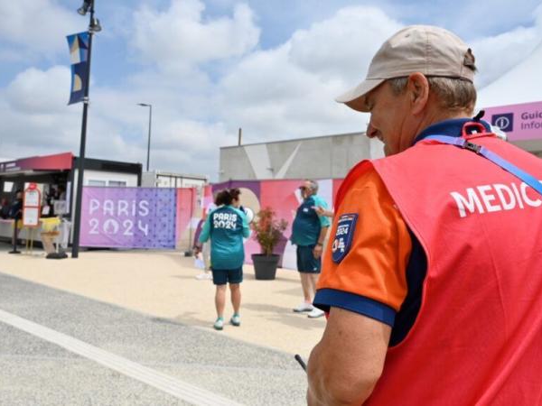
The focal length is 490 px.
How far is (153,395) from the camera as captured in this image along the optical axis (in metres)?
3.63

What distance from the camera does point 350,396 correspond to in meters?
0.95

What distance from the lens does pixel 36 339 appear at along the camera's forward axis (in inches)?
201

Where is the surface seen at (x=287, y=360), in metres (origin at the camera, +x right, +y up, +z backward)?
(0.16, -1.49, -4.65)

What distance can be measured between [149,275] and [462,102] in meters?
10.2

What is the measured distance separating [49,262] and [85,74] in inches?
216

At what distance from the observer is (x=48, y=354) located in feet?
15.1

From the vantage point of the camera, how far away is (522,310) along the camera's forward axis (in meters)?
0.96

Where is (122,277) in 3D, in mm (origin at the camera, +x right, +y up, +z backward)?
(-3079, -1544, -10197)

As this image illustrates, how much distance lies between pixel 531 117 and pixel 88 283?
825 cm

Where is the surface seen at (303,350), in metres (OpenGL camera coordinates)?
(0.33, -1.52, -5.08)

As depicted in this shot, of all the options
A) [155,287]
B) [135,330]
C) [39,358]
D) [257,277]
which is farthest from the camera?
[257,277]

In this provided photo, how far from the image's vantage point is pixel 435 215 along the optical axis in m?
0.92

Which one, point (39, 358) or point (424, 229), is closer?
point (424, 229)

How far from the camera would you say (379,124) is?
1.22 metres

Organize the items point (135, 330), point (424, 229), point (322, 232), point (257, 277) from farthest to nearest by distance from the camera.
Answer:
point (257, 277) → point (322, 232) → point (135, 330) → point (424, 229)

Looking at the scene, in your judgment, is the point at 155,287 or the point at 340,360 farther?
the point at 155,287

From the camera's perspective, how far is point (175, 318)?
6388 mm

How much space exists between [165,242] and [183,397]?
514 inches

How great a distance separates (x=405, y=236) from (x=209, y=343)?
4624 millimetres

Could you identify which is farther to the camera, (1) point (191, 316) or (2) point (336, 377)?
(1) point (191, 316)

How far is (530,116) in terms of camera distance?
7977 mm

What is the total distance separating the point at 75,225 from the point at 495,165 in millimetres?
14175
